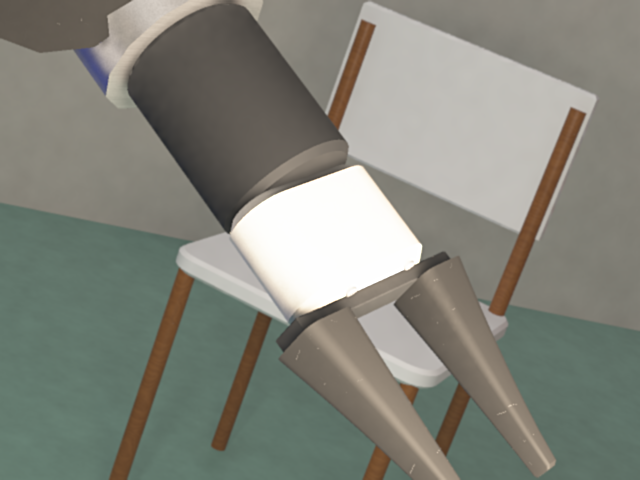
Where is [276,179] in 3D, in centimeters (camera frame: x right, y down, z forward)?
(-1.6, -2.2, 52.8)

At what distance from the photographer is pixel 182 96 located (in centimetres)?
53.9

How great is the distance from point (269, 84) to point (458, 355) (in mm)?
126

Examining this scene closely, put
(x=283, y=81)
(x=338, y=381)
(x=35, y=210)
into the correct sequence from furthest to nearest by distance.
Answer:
1. (x=35, y=210)
2. (x=283, y=81)
3. (x=338, y=381)

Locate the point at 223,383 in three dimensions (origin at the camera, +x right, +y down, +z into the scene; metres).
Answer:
(-0.194, 0.288, 2.870)

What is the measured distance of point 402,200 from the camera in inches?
148.07

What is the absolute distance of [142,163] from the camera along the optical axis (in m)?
3.480

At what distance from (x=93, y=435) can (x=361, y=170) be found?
78.92 inches

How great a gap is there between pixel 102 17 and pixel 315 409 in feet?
7.872

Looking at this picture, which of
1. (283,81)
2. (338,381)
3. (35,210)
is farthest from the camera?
(35,210)

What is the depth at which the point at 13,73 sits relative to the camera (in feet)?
10.785

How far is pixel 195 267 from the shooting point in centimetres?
210.6

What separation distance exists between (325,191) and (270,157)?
27 mm

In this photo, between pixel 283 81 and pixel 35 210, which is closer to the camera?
pixel 283 81

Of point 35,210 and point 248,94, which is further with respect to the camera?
point 35,210

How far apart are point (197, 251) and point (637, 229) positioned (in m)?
2.198

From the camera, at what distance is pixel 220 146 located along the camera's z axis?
53.3cm

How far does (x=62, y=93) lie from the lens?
334.4 centimetres

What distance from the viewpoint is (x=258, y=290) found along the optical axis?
207.5 centimetres

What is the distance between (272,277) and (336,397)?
0.164ft

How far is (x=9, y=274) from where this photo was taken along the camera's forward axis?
9.903ft

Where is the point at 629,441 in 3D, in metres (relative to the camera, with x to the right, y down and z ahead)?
(0.721, 0.470, 3.332)

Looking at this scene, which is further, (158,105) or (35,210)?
(35,210)
